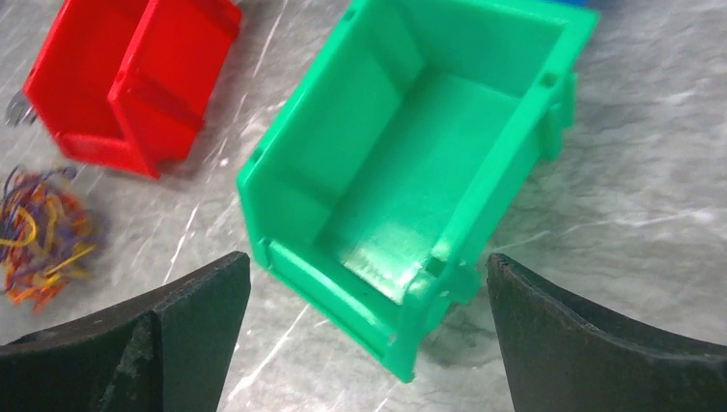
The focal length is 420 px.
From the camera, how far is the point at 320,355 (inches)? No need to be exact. Roughly 10 in from the viewpoint.
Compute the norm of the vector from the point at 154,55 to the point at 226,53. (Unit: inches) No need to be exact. It comes to 3 in.
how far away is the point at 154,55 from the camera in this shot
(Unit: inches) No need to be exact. Close to 12 in.
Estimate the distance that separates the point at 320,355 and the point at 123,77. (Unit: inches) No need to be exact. roughly 9 in
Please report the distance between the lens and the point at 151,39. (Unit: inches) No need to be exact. The point at 151,39 sits about 12 in away.
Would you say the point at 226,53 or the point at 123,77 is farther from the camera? That's the point at 226,53.
